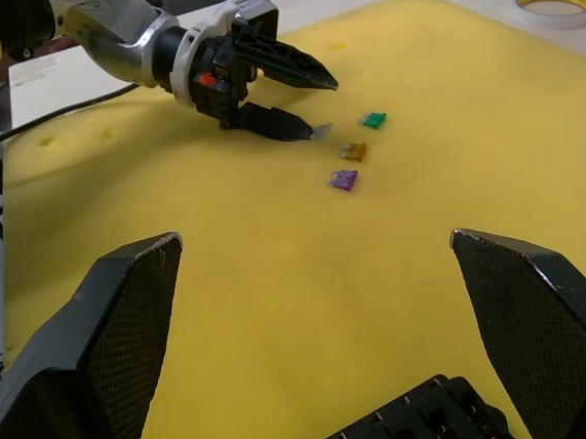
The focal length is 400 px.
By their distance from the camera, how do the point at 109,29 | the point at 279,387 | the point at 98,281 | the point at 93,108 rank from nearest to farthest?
the point at 98,281 < the point at 279,387 < the point at 109,29 < the point at 93,108

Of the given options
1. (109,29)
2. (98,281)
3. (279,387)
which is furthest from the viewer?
(109,29)

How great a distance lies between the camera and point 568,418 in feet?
0.215

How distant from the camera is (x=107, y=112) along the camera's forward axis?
15.69 inches

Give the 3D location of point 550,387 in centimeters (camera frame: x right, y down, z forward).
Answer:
(4.3, 2.8, 6.9)

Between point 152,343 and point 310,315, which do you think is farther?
point 310,315

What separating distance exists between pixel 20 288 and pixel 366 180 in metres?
0.248

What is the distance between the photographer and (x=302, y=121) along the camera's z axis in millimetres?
345

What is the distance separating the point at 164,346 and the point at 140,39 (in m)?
0.290

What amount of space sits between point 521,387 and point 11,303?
288 mm

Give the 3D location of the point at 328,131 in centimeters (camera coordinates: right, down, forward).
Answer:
(2.9, -7.3, 33.8)

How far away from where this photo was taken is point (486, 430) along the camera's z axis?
0.506 feet

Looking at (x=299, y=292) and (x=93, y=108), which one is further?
(x=93, y=108)

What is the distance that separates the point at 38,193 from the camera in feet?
1.071

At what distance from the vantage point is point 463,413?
0.159 m

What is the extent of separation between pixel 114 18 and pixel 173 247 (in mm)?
276

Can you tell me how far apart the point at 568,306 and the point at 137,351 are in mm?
72

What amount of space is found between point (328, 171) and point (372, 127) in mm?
64

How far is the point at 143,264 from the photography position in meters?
0.076

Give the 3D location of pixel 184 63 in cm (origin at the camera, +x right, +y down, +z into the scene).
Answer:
(-8.2, -11.8, 30.0)

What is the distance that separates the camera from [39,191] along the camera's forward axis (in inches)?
12.92

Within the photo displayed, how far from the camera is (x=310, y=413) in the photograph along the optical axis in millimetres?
187

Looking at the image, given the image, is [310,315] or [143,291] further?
[310,315]
